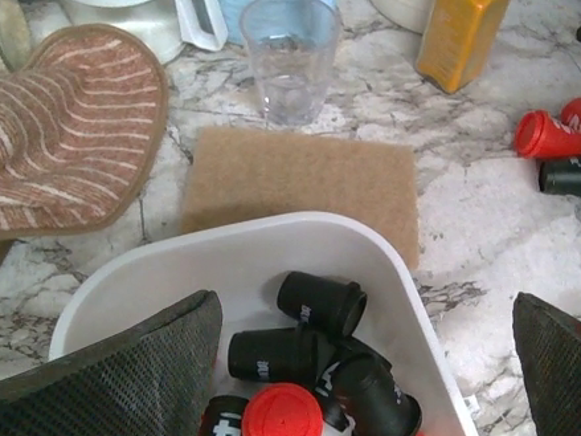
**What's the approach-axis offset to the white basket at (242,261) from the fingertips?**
around 8.5 centimetres

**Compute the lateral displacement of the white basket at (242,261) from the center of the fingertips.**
left by 6.1 centimetres

